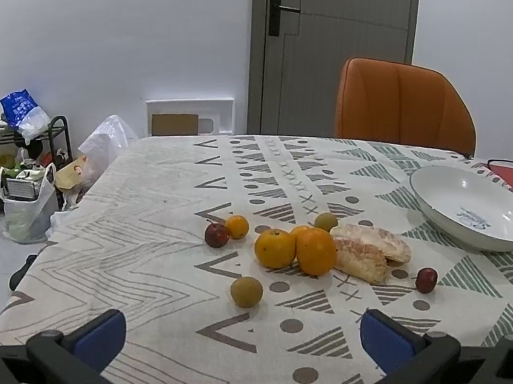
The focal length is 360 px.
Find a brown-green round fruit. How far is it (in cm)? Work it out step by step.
Position in the image: (245, 291)
Endpoints: (230, 292), (263, 292)
Size in pixels = 263 − 230 = 33 px
True size ≈ 2.7 cm
Depth = focal length × true size / size in pixels = 360 × 2.7 / 33 = 29.5 cm
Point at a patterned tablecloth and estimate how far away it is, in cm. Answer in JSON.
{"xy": [151, 244], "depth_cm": 35.3}
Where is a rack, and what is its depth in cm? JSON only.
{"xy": [59, 125], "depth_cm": 171.0}
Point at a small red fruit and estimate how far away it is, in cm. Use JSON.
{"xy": [425, 280], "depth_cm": 30.2}
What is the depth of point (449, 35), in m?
1.282
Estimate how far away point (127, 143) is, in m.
1.623
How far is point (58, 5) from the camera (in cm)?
139.5
